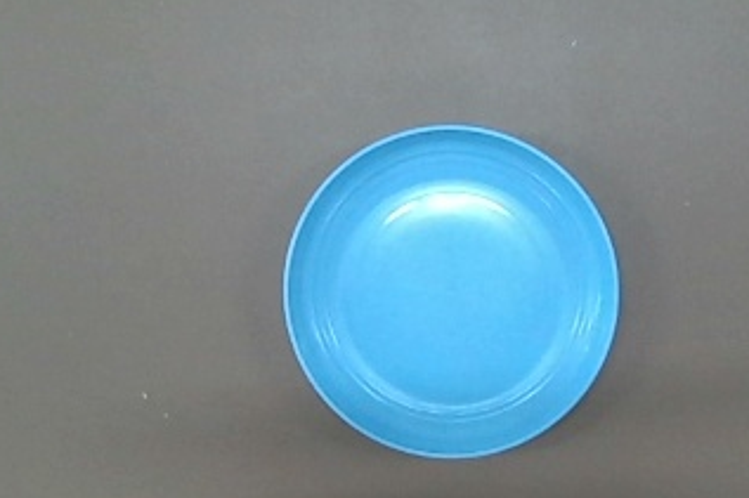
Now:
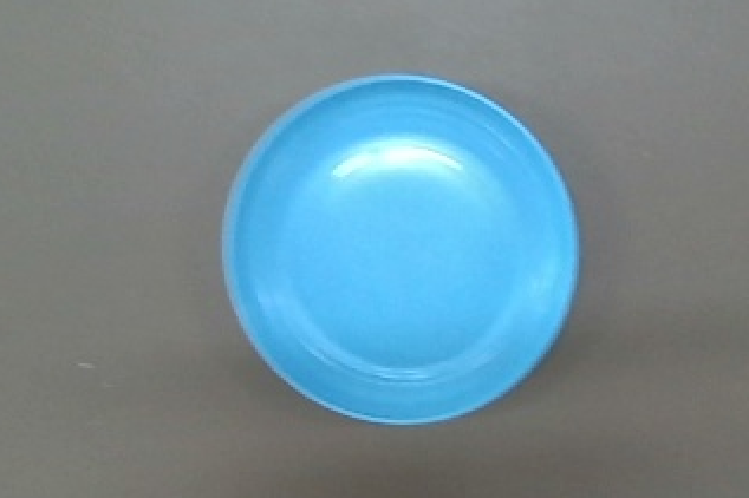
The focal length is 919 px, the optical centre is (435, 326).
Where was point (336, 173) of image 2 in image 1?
[391, 217]
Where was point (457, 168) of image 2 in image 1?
[505, 214]
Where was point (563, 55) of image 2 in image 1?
[607, 109]
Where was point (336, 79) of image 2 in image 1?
[392, 128]
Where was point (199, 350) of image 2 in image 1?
[254, 383]
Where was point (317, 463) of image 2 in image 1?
[364, 495]
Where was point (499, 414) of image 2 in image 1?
[541, 450]
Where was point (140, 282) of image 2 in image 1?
[200, 317]
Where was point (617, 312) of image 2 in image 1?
[657, 354]
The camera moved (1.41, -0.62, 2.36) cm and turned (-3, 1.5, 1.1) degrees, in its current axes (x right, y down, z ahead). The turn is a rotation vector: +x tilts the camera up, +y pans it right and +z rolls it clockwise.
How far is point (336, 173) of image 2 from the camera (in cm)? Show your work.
In image 1: (391, 217)
Lens distortion: small
Without the rotation = (391, 217) rotated by (3, -1.5, -1.1) degrees = (364, 169)
Parallax in x = 364 - 336 = 28 px
Pixels from centre = 364 - 435 = -71 px
Depth = (focal length * move right - pixels from centre * move ahead) / parallax = (919 * 1.41 - (-71) * 2.36) / 28 = (1295.79 - (-167.56)) / 28 = 1463.35 / 28 = 52.3 cm
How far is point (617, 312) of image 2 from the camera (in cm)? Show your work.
In image 1: (657, 354)
Lens distortion: small
Without the rotation = (657, 354) rotated by (3, -1.5, -1.1) degrees = (632, 302)
Parallax in x = 632 - 617 = 15 px
Pixels from centre = 632 - 435 = 197 px
Depth = (focal length * move right - pixels from centre * move ahead) / parallax = (919 * 1.41 - 197 * 2.36) / 15 = (1295.79 - 464.92) / 15 = 830.87 / 15 = 55.4 cm
